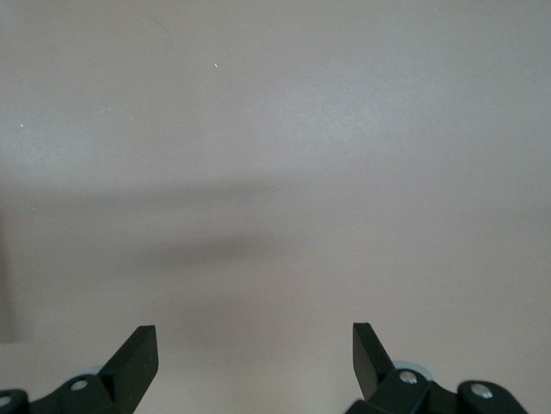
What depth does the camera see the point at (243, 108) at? Approximately 20.9 inches.
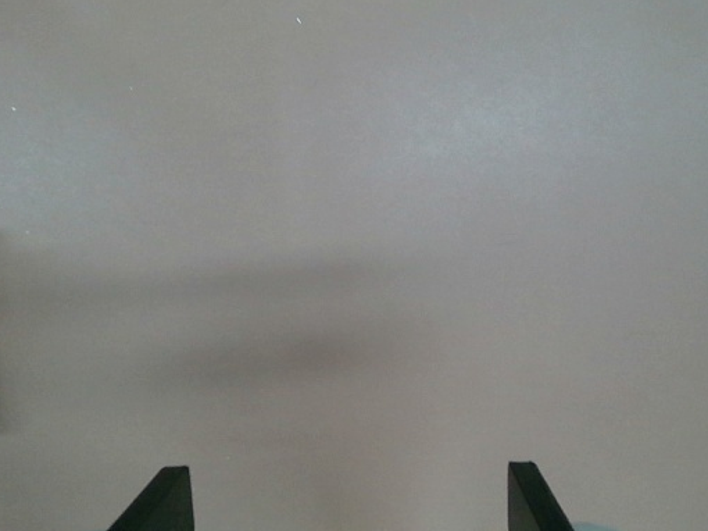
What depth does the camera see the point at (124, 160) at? Approximately 24.6 inches.
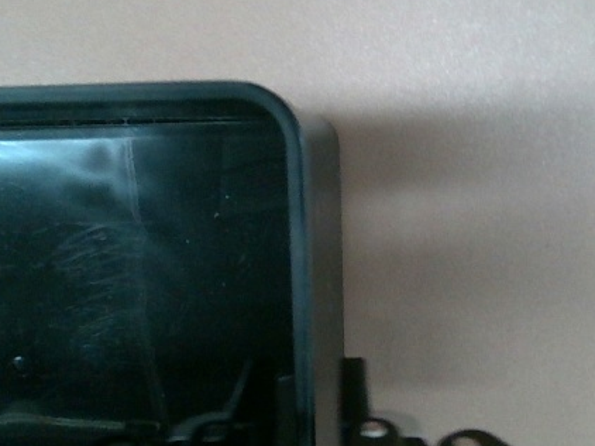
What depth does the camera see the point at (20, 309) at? Approximately 9.3 inches.
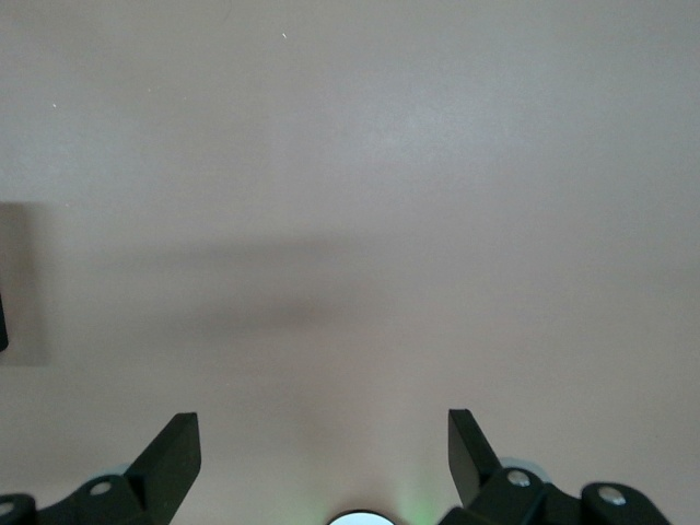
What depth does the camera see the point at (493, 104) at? Approximately 22.4 inches.
